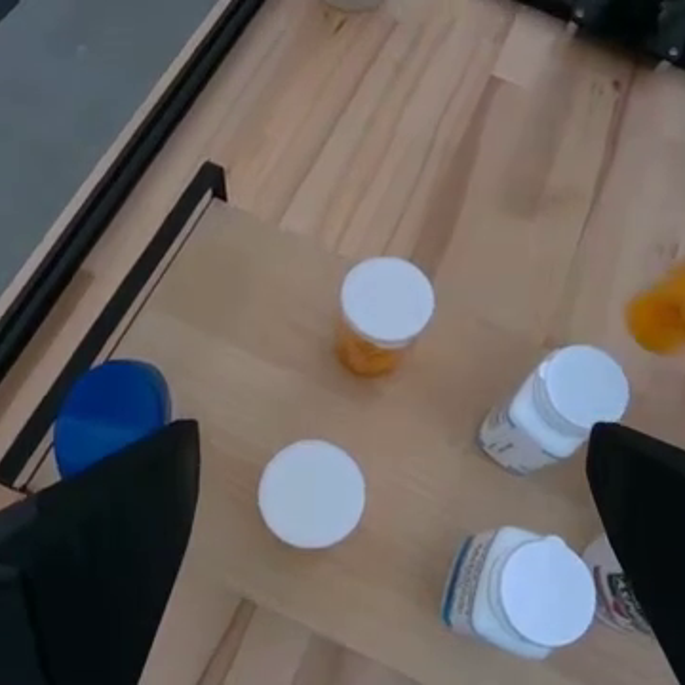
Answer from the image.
**Scanning the photo from the right edge inward, does the white medicine bottle at (571, 396) show up earlier than the cap at (311, 488)?**
yes

**If I drag the white medicine bottle at (571, 396) straight toward the cap at (311, 488), which way does it move in the image, left or right?**
left

